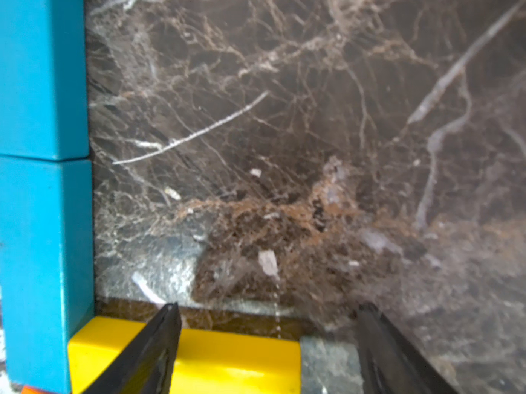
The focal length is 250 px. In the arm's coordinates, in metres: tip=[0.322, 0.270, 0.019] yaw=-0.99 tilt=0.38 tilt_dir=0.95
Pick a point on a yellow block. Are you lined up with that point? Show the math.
Yellow block: pixel (221, 362)
Spot straight below the gripper: (270, 308)
Gap right in the image: about -0.015 m
Gap up in the image: about -0.010 m
Image right, in the arm's axes = (cos(yaw), sin(yaw)) = (cos(-0.99), sin(-0.99)) = (0.549, -0.836)
Image up, in the arm's axes = (-sin(yaw), cos(yaw)) = (0.836, 0.549)
Move = gap right * image right + gap up * image up = -0.015 * (0.549, -0.836) + (-0.010) * (0.836, 0.549) = (-0.017, 0.007) m
Goal = tip + move = (0.322, 0.270) + (-0.017, 0.007) = (0.305, 0.277) m
Length of the move = sqrt((-0.017)^2 + 0.007^2) = 0.018 m
Lined up (within 0.02 m)? 0.018 < 0.02, so yes
